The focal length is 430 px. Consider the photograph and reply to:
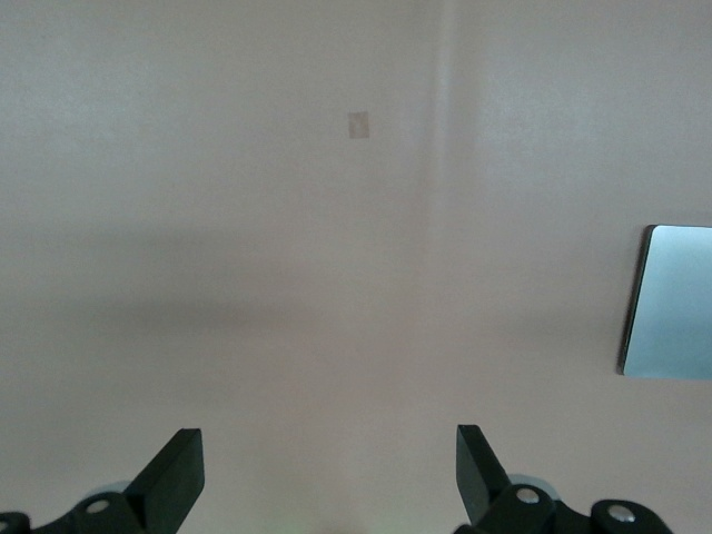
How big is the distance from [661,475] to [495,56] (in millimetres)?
639

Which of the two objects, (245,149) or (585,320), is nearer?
(245,149)

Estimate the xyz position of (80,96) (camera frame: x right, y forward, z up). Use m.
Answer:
(-0.323, 0.495, 0.204)

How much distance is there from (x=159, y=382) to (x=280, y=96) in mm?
404

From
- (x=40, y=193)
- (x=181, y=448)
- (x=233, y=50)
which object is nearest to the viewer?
(x=181, y=448)

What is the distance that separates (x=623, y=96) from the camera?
510 millimetres

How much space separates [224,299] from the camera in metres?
0.556

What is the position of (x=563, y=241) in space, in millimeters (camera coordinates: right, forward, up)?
(261, 549, 38)

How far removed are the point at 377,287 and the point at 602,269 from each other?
0.295 m

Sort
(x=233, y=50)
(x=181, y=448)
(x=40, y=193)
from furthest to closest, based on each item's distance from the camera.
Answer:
(x=40, y=193) → (x=233, y=50) → (x=181, y=448)

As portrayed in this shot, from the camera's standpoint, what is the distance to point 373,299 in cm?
56.1

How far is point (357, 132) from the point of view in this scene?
51.2 cm

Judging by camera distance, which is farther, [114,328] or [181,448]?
[114,328]

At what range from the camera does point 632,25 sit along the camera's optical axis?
49.2 cm

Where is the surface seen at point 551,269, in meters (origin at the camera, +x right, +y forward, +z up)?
(0.249, 0.557, 0.003)

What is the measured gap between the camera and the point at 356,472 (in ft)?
2.034

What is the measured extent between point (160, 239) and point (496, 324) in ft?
1.463

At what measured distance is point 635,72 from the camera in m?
0.504

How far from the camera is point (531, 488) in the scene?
10.5cm

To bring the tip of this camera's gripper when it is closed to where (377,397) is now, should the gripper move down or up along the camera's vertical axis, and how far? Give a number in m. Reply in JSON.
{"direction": "down", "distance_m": 0.111}

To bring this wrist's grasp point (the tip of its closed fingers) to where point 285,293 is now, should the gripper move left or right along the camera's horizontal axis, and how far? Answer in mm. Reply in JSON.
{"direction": "left", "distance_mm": 85}

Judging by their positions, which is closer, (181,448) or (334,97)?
(181,448)

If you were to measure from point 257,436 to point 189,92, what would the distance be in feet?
1.492

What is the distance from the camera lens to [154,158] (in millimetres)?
513

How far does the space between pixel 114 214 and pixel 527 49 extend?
53.2 cm

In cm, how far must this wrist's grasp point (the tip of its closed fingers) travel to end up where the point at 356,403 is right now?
44.6

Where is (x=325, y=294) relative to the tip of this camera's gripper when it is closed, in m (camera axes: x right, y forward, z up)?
(-0.034, 0.393, 0.033)
